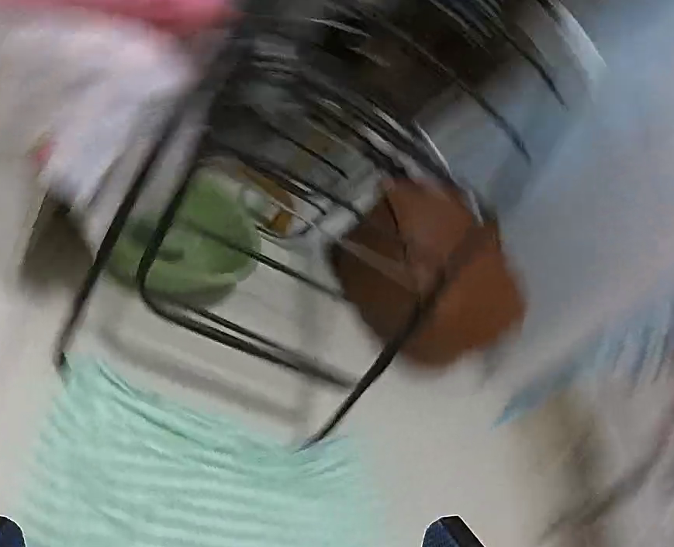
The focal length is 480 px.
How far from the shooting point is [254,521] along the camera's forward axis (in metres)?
0.684

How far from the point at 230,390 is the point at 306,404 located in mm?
192

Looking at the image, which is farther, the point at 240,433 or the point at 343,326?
the point at 343,326

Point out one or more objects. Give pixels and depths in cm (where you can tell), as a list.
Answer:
- green checked cloth (209,538): 60.9 cm
- black wire rack (271,228)
- brown box (438,266)

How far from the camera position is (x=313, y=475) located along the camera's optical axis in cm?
83.2

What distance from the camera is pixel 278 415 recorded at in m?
0.913

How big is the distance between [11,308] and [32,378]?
14.3cm

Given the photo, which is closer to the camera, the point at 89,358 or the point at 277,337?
the point at 89,358

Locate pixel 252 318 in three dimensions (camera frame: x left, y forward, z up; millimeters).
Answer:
(194, 1088, -104)

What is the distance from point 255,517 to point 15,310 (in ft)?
1.758

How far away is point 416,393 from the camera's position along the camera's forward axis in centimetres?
130.8

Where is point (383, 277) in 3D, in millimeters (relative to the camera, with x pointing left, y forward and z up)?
(-114, 1174, -8)

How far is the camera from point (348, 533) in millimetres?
795

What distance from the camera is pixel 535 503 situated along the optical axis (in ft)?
4.273

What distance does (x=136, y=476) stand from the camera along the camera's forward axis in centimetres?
60.8

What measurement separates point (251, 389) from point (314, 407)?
159mm

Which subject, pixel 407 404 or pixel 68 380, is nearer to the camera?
pixel 68 380

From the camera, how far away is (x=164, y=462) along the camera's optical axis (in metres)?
0.657
